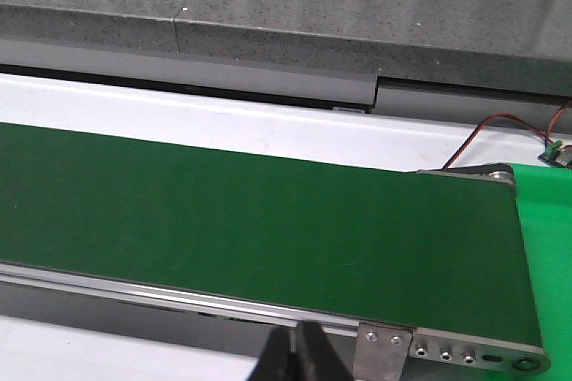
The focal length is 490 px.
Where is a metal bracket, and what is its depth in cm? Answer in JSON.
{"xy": [381, 345], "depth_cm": 31.7}
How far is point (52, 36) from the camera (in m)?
0.558
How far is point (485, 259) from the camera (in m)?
0.341
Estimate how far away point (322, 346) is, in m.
0.099
